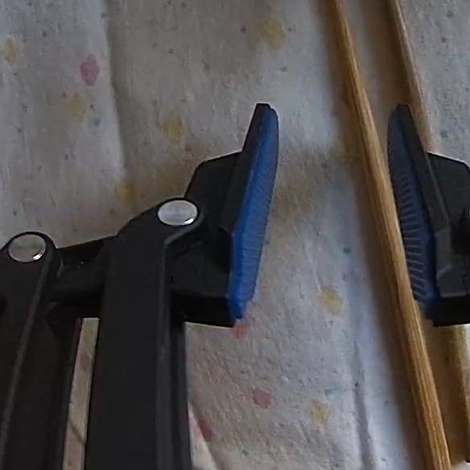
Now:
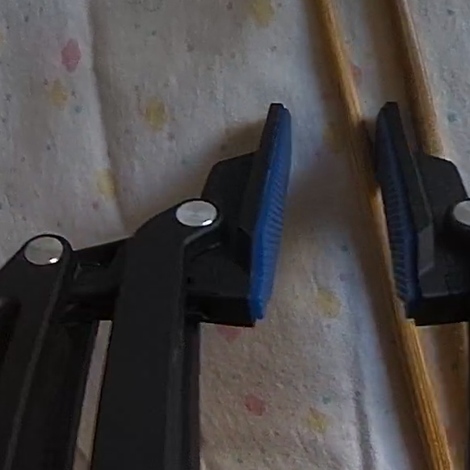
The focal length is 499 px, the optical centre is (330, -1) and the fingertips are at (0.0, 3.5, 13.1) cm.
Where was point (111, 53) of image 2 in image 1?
[129, 69]
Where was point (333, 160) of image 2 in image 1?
[338, 170]
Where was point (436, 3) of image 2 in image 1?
[431, 31]
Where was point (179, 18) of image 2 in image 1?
[195, 38]
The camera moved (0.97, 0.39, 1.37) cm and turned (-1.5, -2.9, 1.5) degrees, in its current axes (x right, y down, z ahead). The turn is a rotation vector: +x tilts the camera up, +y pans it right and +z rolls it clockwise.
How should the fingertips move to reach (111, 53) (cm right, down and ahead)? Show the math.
Match in image 1: (129, 69)
Lens distortion: large, but it mostly cancels out here
With the camera's turn undone = (129, 69) rotated by (1.5, 2.9, -1.5) degrees = (160, 59)
Parallax in x = 160 - 111 = 49 px
Pixels from centre = 160 - 330 = -170 px
Depth = (focal length * move right - pixels from centre * move ahead) / parallax = (499 * 0.97 - (-170) * 1.37) / 49 = (484.03 - (-232.9)) / 49 = 716.93 / 49 = 14.6 cm
Right of the camera ~ -6.9 cm
Down from the camera ~ 1.7 cm
Offset = (right, down, depth) - fingertips = (-6.9, 1.7, 14.6) - (0.0, 3.5, 13.1) = (-6.9, -1.8, 1.5) cm
Would the fingertips close on that exact spot? no
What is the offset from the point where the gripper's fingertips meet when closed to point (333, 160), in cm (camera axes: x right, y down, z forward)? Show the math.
Match in image 1: (338, 170)
Lens distortion: small
With the camera's turn undone = (338, 170) rotated by (1.5, 2.9, -1.5) degrees = (367, 155)
Parallax in x = 367 - 333 = 34 px
Pixels from centre = 367 - 330 = 37 px
Depth = (focal length * move right - pixels from centre * move ahead) / parallax = (499 * 0.97 - 37 * 1.37) / 34 = (484.03 - 50.69) / 34 = 433.34 / 34 = 12.7 cm
Right of the camera ~ 0.1 cm
Down from the camera ~ 4.3 cm
Offset = (right, down, depth) - fingertips = (0.1, 4.3, 12.7) - (0.0, 3.5, 13.1) = (0.1, 0.8, -0.4) cm
Would the fingertips close on that exact spot? yes
